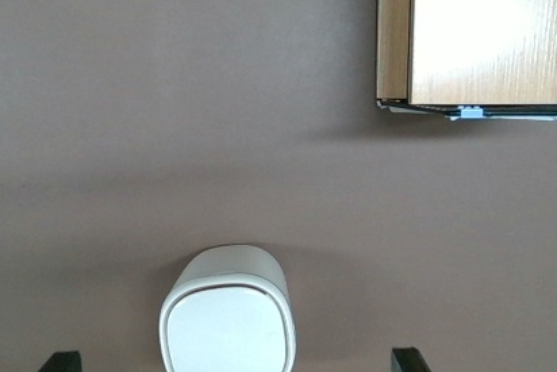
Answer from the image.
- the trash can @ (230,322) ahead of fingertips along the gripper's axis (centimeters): 34.2
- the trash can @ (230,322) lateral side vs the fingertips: left
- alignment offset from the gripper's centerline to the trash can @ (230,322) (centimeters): left 3.6, down 14.6
